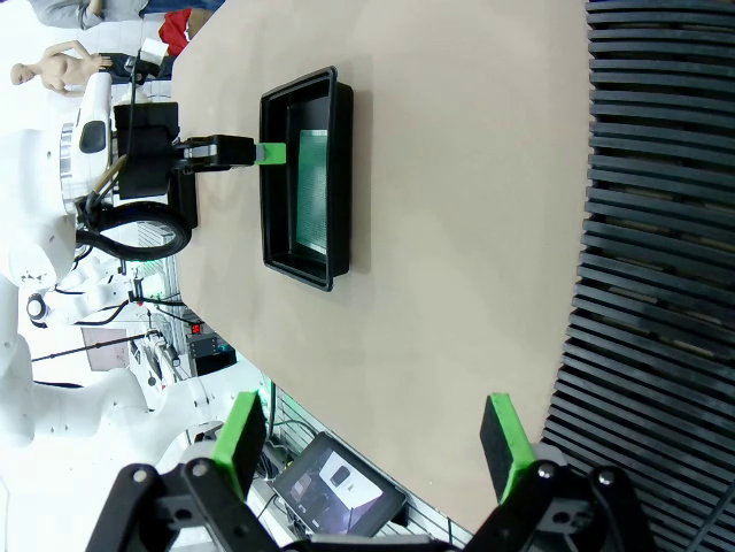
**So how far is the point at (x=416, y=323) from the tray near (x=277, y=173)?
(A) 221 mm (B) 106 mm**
A

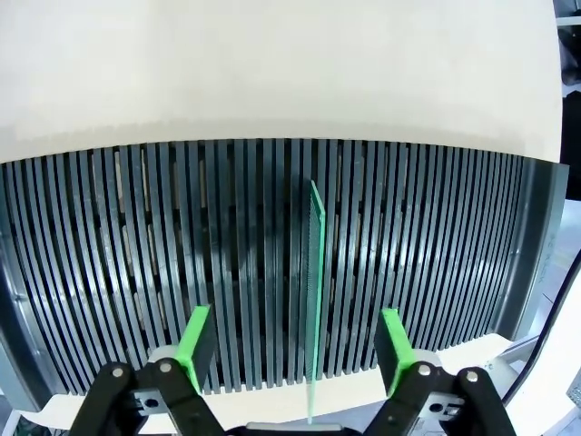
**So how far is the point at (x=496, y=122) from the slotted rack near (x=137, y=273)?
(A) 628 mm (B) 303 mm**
B

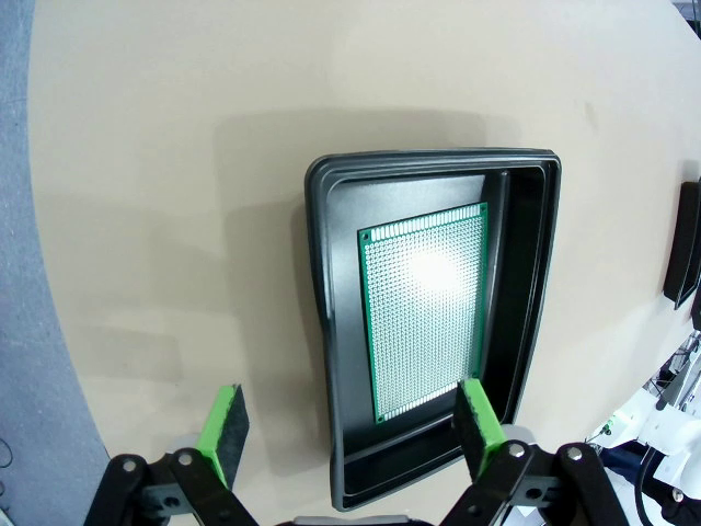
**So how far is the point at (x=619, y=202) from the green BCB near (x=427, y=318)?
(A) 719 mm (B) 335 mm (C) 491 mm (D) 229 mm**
D

